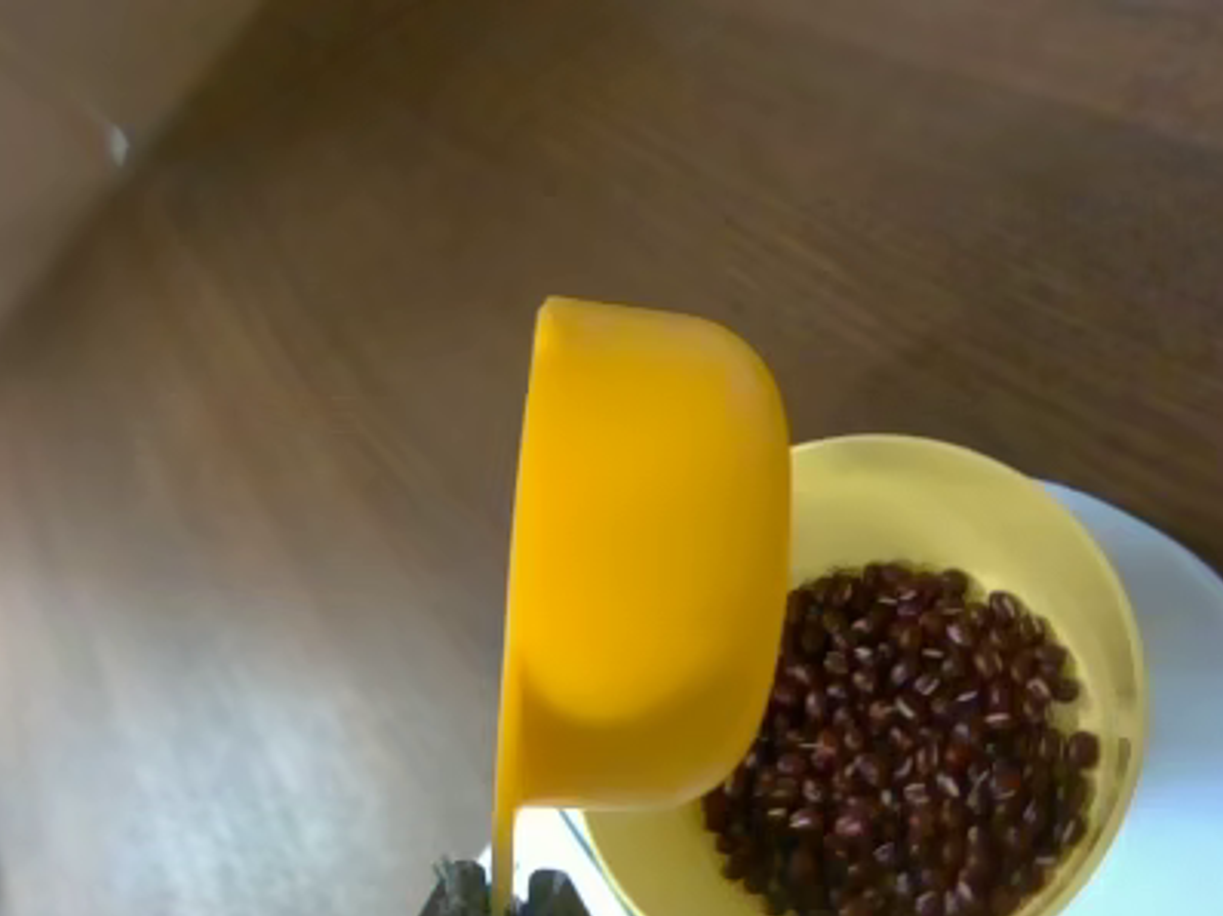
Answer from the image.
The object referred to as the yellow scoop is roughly 58 mm long.
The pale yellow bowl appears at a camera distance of 229 mm.
